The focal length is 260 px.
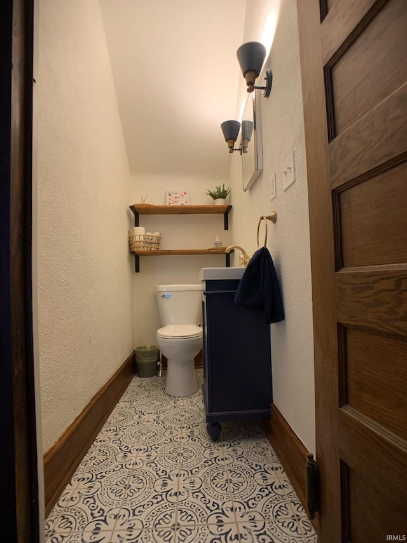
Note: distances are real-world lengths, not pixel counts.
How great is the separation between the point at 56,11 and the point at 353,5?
1232 millimetres

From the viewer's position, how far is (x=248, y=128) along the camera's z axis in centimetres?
162

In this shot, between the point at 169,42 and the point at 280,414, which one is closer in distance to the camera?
the point at 280,414

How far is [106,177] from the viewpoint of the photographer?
174cm

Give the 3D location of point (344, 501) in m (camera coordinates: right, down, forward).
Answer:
(0.33, 0.54, 0.60)

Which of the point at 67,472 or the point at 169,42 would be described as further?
the point at 169,42

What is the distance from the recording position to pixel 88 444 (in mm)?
1230

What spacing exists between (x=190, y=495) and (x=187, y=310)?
138cm

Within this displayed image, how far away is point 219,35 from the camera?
186cm

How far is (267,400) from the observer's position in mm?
1279

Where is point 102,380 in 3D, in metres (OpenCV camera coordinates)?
(-0.59, 0.64, 1.50)

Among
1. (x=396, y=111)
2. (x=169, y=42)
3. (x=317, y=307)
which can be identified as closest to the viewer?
(x=396, y=111)

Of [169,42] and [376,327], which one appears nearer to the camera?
[376,327]

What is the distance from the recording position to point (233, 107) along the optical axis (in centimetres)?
219

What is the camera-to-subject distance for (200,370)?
2.35 metres

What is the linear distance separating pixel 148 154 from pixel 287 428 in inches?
93.7

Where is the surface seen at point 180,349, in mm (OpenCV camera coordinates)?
(-155, 534, 1769)

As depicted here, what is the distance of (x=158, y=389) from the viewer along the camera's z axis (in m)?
1.96

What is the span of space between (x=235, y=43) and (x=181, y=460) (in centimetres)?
264

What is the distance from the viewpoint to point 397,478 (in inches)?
18.5

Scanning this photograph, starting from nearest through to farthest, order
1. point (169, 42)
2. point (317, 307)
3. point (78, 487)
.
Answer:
1. point (317, 307)
2. point (78, 487)
3. point (169, 42)

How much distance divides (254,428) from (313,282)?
3.46ft

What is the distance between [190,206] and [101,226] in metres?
0.98
